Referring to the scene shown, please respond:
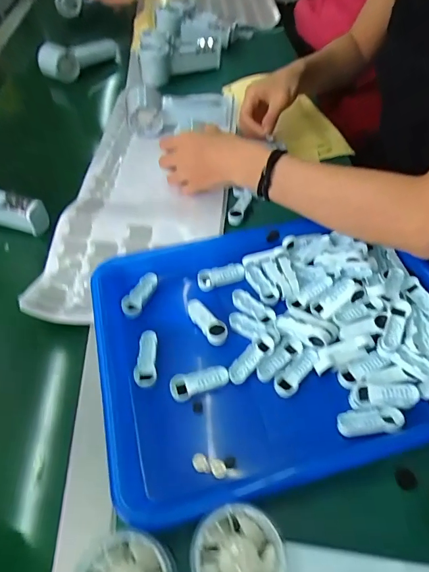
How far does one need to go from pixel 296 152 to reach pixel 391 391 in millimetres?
375

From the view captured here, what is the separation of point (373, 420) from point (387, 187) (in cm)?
20.9

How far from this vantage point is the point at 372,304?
1.246ft

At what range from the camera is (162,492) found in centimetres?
29.7

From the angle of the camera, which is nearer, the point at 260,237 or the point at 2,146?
the point at 260,237

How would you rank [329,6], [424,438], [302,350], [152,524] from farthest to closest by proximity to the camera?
1. [329,6]
2. [302,350]
3. [424,438]
4. [152,524]

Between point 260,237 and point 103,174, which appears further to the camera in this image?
point 103,174

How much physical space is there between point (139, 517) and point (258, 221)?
368 mm

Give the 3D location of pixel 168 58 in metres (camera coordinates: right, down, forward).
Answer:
(-0.077, -0.381, 0.664)

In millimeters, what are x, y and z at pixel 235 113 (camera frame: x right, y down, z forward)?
(35, -281, 647)

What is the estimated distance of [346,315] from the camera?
0.371 metres

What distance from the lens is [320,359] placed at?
0.348 metres

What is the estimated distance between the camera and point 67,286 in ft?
1.427

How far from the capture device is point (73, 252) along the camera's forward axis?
455 mm

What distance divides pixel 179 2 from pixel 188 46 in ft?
0.288

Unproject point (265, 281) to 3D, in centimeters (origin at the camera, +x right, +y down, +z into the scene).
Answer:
(5.3, -0.5, 41.1)

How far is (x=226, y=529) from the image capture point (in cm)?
25.0

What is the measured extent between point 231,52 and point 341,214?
59.8cm

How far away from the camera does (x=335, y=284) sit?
1.283 feet

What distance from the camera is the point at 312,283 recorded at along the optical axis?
40.1 centimetres

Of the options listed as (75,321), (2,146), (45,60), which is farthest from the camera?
(2,146)

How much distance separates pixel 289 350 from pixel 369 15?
58.2 cm

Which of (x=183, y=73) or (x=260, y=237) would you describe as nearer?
(x=260, y=237)
